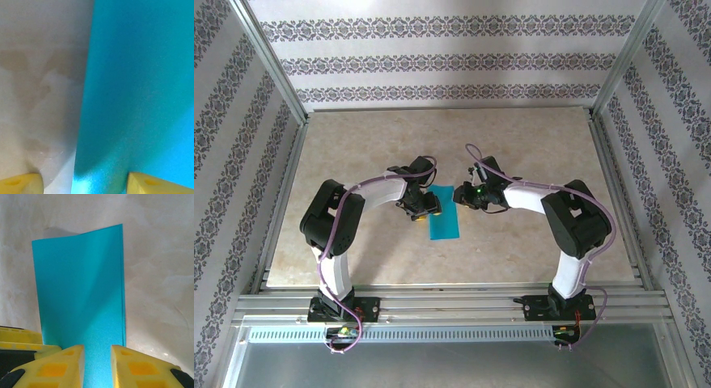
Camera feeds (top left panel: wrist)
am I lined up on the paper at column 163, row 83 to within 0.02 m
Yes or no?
No.
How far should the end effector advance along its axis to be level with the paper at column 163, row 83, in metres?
Roughly 0.011 m.
